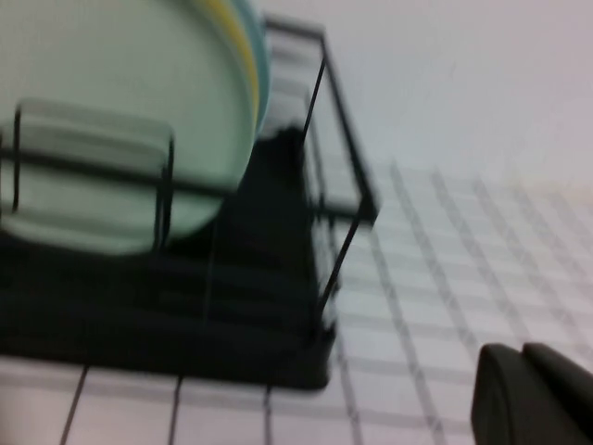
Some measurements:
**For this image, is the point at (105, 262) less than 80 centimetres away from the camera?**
yes

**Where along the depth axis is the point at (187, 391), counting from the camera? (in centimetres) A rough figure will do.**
33 centimetres.

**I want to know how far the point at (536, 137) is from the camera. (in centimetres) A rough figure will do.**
I'd estimate 64 centimetres.

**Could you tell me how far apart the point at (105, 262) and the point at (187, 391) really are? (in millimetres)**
Best guess: 104 millimetres.

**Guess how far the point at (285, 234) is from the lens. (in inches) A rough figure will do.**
Approximately 18 inches.

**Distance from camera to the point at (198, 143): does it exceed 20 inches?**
no

